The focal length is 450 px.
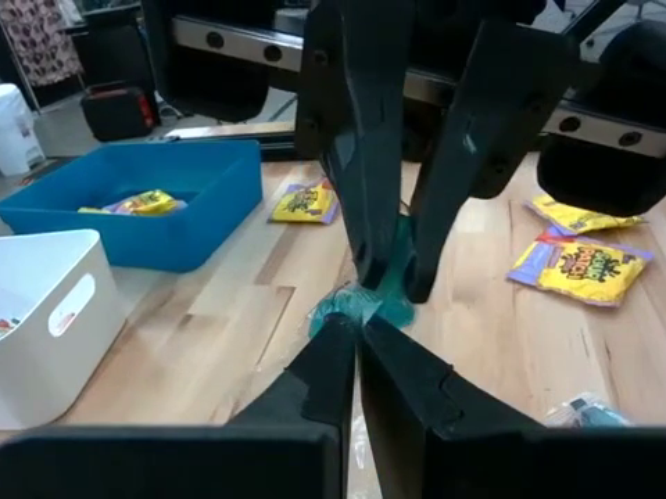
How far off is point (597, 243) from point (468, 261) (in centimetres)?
10.6

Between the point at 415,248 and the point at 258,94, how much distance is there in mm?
102

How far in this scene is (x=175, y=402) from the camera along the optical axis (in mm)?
302

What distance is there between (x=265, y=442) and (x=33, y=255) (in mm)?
421

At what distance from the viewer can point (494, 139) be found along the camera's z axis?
122mm

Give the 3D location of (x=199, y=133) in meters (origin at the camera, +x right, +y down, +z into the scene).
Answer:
(-0.240, -0.207, 0.794)

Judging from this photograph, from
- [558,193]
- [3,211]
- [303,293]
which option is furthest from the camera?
[3,211]

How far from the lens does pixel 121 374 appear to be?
1.083ft

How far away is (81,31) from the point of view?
12.217ft

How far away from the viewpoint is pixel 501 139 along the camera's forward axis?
14.2 centimetres

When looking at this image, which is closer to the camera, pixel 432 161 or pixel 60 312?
pixel 432 161

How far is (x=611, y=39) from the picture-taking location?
148mm

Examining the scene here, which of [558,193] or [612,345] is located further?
[612,345]

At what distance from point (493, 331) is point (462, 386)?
26.9 cm

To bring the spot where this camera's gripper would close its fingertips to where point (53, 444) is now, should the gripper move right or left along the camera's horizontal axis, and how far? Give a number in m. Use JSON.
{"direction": "left", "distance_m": 0.027}

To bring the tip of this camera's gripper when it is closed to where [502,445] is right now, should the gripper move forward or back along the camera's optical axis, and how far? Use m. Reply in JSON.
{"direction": "back", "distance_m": 0.069}

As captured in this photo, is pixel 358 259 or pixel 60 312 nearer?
pixel 358 259

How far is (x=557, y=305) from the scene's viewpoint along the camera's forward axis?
333 millimetres

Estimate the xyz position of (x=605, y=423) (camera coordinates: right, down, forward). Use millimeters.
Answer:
(144, 92, 241)

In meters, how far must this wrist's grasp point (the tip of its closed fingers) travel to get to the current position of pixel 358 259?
0.018

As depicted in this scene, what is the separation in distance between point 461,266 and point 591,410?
0.159m

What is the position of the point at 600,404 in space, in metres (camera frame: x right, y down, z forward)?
(0.150, 0.087, 0.257)

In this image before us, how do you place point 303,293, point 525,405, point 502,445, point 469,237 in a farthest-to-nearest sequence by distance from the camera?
point 469,237 → point 303,293 → point 525,405 → point 502,445

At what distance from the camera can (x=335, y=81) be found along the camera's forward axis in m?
0.139

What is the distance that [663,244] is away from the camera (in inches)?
14.82

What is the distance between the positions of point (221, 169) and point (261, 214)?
10.0 centimetres

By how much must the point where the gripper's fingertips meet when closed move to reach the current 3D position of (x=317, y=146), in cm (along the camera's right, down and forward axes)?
(-1.1, -5.6, 4.8)
